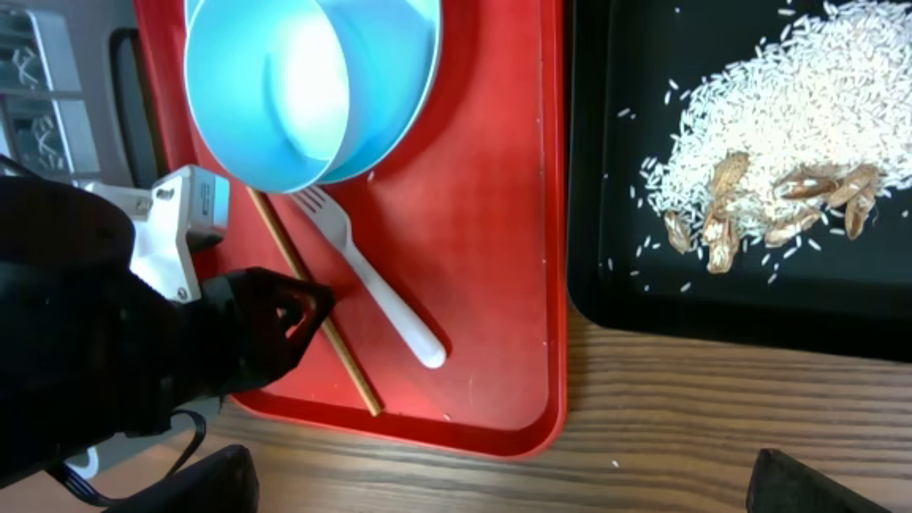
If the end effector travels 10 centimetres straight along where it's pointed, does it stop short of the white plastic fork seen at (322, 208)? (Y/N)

Y

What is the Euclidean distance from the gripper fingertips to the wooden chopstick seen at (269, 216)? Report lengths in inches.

13.1 inches

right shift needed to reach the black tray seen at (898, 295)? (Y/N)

Y

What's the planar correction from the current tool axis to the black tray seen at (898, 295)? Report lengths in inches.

right by 7.7 inches; down by 1.5 inches

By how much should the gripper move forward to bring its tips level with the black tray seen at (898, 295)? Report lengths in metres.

0.157 metres

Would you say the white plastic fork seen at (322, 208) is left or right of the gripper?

left

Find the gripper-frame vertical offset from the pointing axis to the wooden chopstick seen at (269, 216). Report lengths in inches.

down by 1.5 inches

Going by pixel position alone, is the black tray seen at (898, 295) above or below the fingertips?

above

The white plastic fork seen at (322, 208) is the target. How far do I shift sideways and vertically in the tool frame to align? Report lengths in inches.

left by 4.9 inches; down by 1.1 inches

